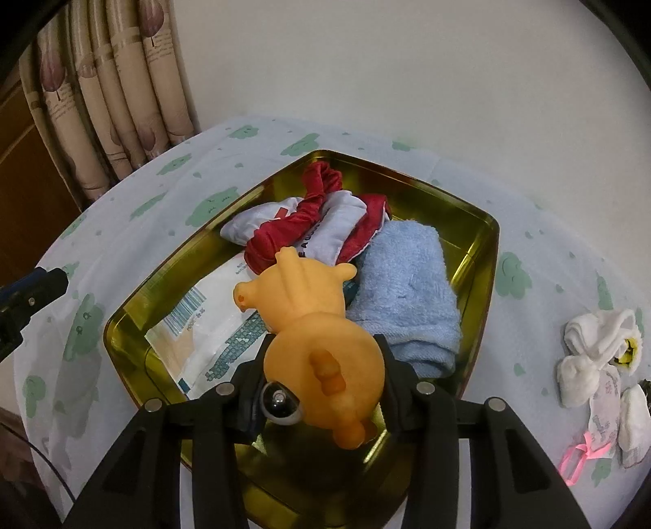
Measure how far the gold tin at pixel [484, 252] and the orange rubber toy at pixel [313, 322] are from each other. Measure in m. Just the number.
0.150
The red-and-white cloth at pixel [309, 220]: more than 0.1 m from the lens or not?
yes
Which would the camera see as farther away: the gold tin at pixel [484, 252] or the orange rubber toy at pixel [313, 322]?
gold tin
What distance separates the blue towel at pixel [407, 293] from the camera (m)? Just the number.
0.144
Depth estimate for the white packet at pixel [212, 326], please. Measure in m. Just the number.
0.134
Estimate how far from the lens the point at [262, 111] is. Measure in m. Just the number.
0.421
